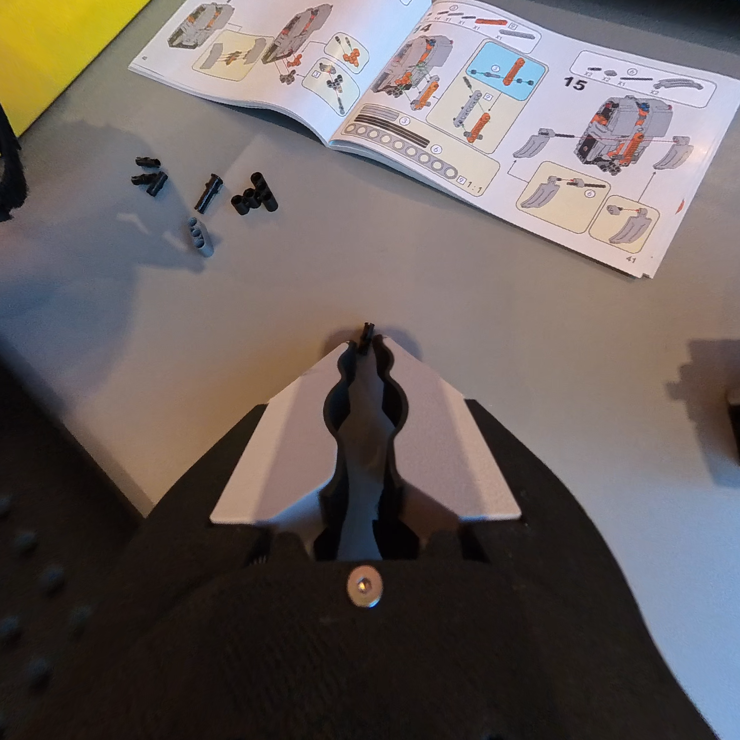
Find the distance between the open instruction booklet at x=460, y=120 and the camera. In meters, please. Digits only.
0.172
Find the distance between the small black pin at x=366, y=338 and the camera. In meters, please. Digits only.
0.154
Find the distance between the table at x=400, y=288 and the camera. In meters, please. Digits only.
0.161
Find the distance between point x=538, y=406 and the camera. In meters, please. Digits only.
0.139
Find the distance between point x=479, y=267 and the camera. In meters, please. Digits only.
0.158
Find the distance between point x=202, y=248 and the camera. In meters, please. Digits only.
0.174
